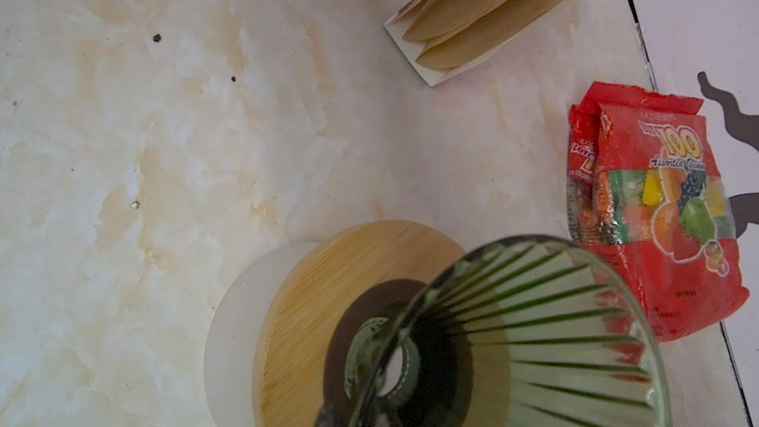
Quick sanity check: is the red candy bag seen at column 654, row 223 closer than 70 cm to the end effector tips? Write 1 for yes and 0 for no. 1
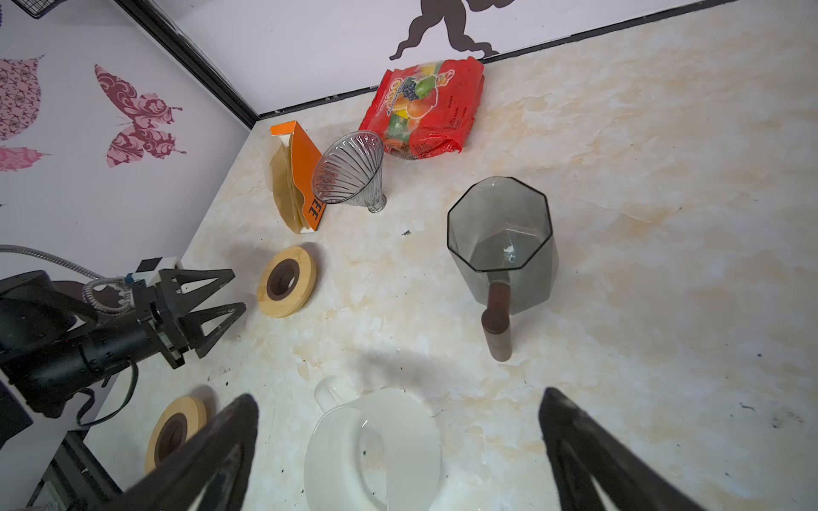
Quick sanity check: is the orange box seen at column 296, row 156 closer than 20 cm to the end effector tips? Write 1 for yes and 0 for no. 0
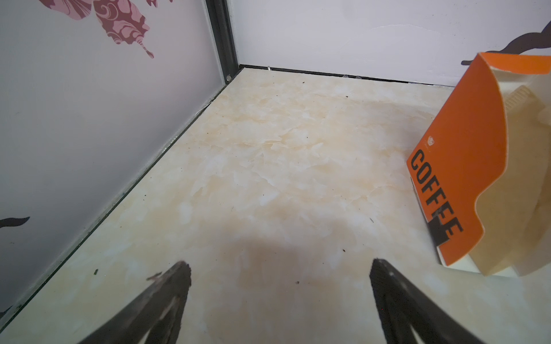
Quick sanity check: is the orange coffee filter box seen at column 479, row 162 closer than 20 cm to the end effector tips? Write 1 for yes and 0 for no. 1
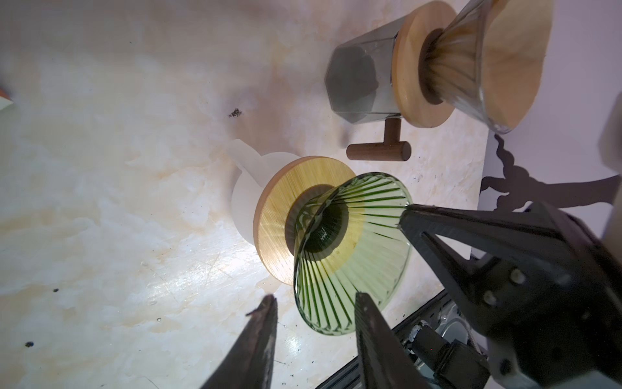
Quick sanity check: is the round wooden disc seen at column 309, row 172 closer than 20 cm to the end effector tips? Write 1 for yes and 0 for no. 1
